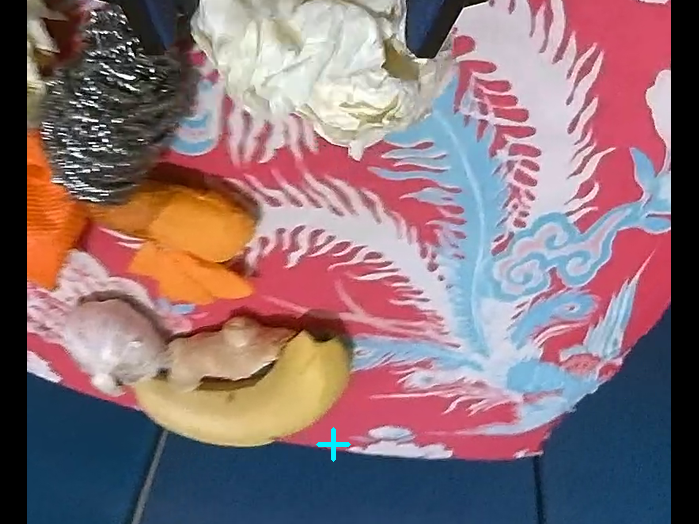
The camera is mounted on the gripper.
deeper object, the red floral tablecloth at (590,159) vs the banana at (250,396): the banana
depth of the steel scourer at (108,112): 11.6cm
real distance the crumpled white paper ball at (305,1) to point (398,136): 6.6cm
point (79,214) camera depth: 17.1cm
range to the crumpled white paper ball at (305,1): 9.7cm
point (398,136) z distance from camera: 15.5cm
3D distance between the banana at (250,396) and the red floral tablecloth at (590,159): 19.6cm
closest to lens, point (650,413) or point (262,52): point (262,52)
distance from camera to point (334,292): 21.3cm
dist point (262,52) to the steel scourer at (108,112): 4.8cm
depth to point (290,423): 23.9cm
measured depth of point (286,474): 44.2cm
